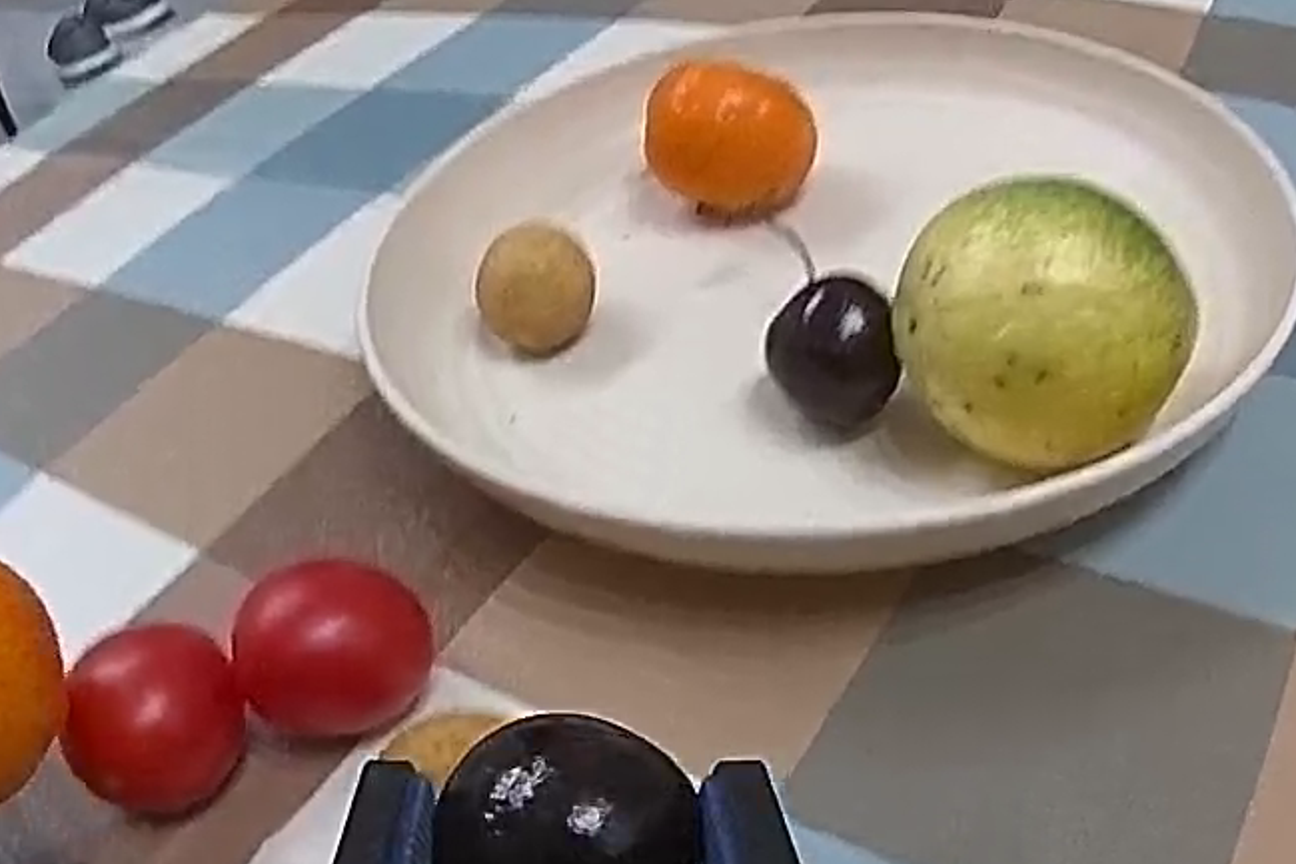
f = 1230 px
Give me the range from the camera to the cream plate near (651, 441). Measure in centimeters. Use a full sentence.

In camera coordinates, the cream plate near (651, 441) has a depth of 22.5 cm.

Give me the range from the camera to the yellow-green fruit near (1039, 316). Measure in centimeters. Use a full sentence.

In camera coordinates, the yellow-green fruit near (1039, 316) has a depth of 16.9 cm.

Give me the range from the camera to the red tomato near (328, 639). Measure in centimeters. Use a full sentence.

In camera coordinates, the red tomato near (328, 639) has a depth of 18.1 cm.

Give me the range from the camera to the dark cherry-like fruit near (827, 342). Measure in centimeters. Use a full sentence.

In camera coordinates, the dark cherry-like fruit near (827, 342) has a depth of 20.4 cm.

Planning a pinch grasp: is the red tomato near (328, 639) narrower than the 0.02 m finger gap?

no

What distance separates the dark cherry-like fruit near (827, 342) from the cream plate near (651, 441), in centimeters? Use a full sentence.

distance from the dark cherry-like fruit near (827, 342) to the cream plate near (651, 441) is roughly 3.9 cm

